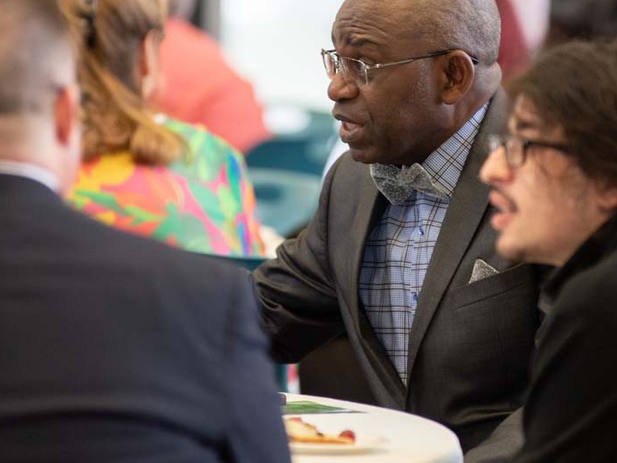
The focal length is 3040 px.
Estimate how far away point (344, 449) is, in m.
4.055
